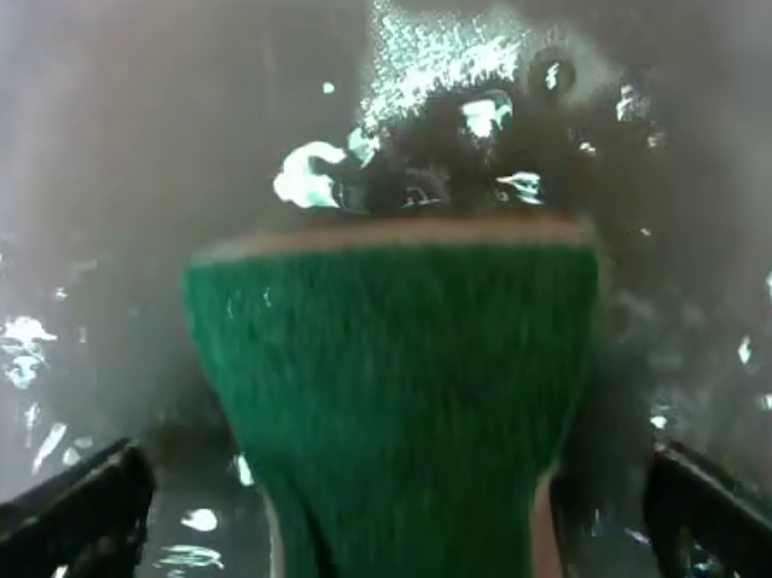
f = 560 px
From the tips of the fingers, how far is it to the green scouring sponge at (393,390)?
Distance is 0.6 in.
